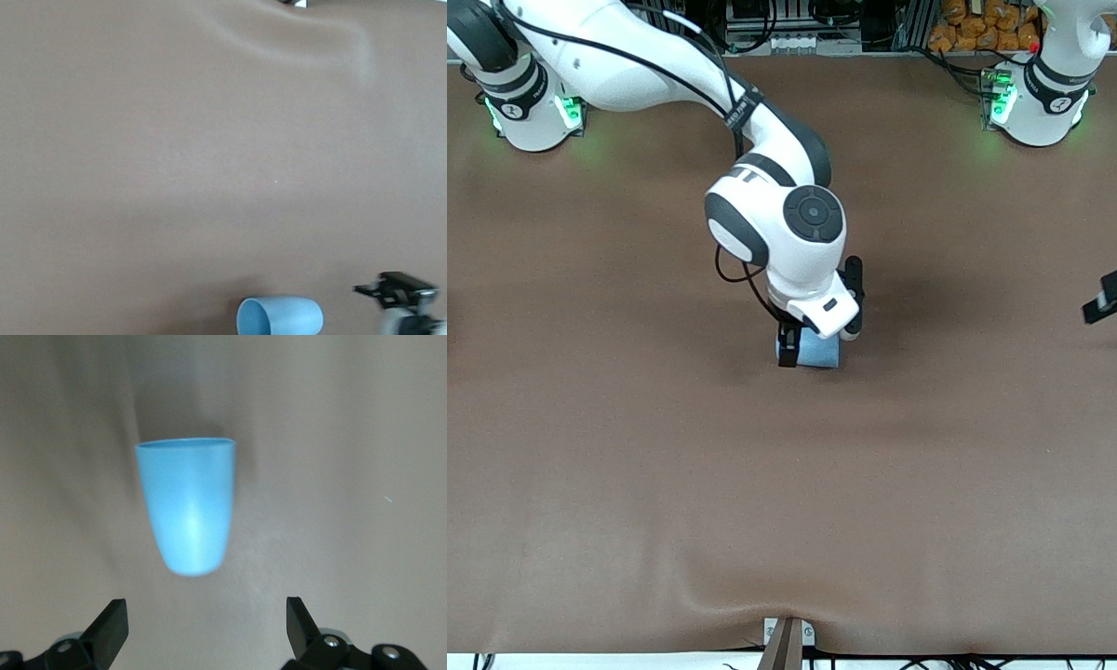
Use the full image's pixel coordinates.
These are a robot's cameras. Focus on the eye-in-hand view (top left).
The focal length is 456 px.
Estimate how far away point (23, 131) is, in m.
0.515
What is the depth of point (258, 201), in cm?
64.9
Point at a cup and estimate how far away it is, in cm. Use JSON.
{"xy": [279, 325], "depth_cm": 57.4}
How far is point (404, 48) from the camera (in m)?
0.755
